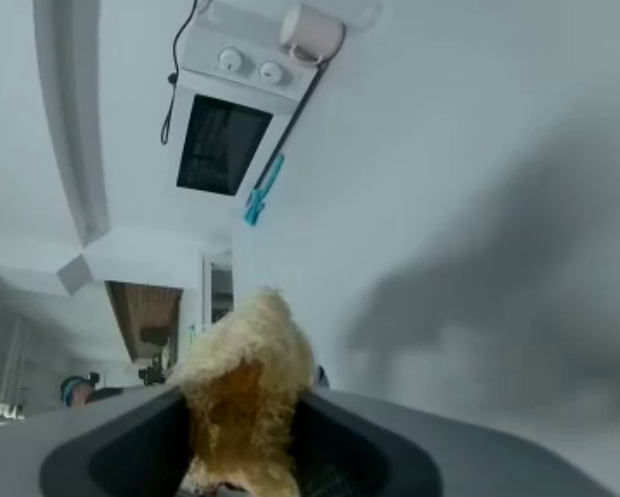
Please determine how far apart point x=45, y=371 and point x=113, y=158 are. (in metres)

4.649 m

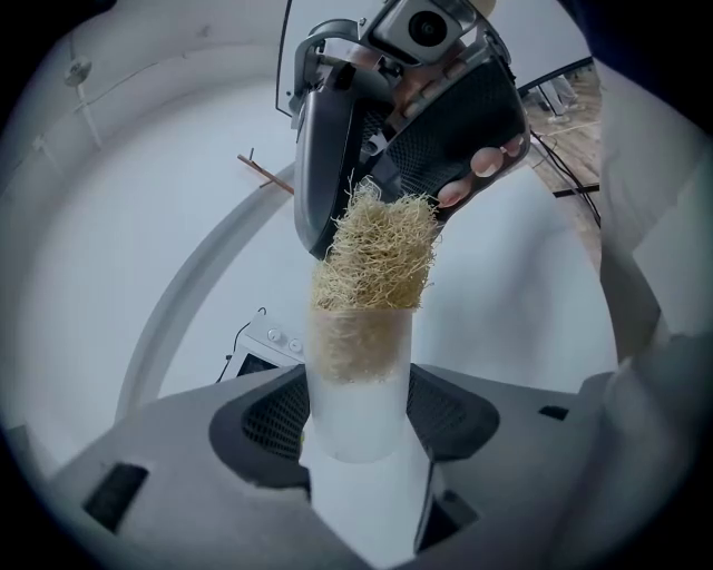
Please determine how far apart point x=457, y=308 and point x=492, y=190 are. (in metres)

0.294 m

